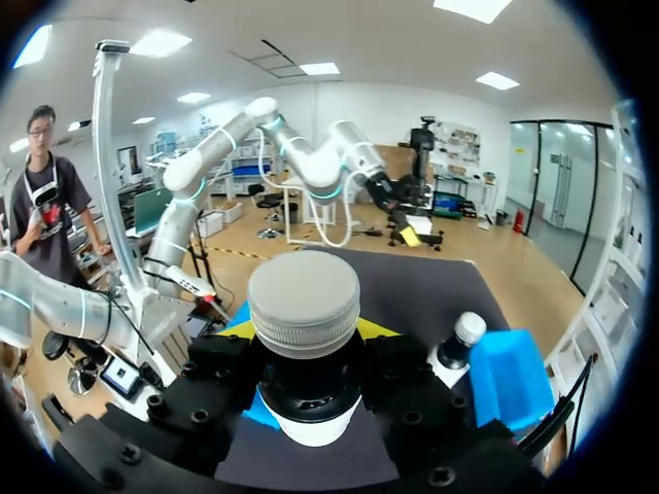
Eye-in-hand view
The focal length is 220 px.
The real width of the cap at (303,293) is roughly 4.2 centimetres.
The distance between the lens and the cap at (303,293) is 8.2 centimetres.
